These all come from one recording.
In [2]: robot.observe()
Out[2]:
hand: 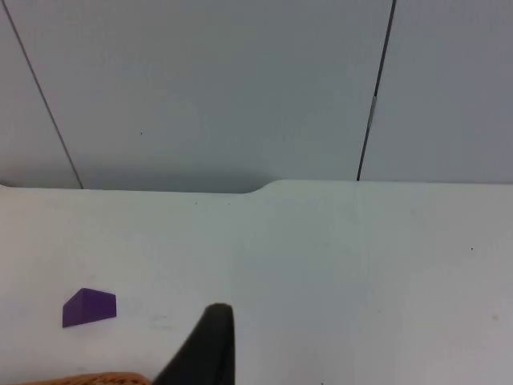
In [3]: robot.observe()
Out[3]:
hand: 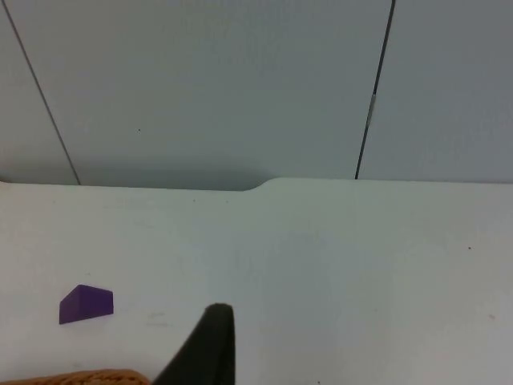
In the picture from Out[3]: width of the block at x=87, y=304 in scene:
0.04 metres
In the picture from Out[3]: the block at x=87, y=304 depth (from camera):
0.55 metres
